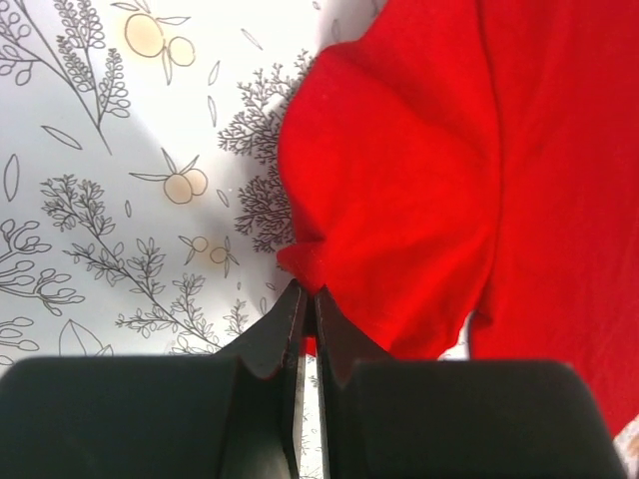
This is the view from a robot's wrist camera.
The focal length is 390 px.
Query: From where this photo was taken, how far away is the spot at pixel x=264, y=342? Round it.
Result: Roughly 3 inches
Query: dist the spot at pixel x=106, y=73 to the spot at pixel x=227, y=238? Round it.
Result: Roughly 3 inches
Query: In this photo, does the spot at pixel x=184, y=126 lie less than 3 inches from the point the shot was taken from?
Result: No
Query: Which is farther out, the spot at pixel x=444, y=314 or the spot at pixel x=106, y=73?
Result: The spot at pixel x=444, y=314
Query: So how far away from us is the spot at pixel x=227, y=238 in this picture? Round it.
Result: Roughly 6 inches
Query: Depth to the spot at pixel x=159, y=224, please. Round it.
Result: Roughly 5 inches
Query: Give the depth of the spot at pixel x=514, y=299 relative to the camera. Round it.
Result: Roughly 10 inches
Query: In three-dimensional space, how far apart are the spot at pixel x=184, y=126 and the spot at pixel x=514, y=299? Round it.
Result: Roughly 9 inches
